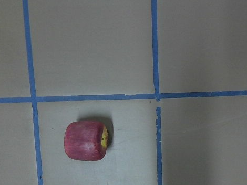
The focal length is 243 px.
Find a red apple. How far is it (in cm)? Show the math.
Position in the image: (86, 141)
Opposite edges: (63, 141), (108, 141)
Apparent span = 108 − 63 = 45 px
True span ≈ 7.7 cm
Distance = focal length × true span / apparent span = 243 × 7.7 / 45 = 41.6 cm
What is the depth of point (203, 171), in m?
0.495
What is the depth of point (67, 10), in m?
0.450
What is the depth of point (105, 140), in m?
0.456
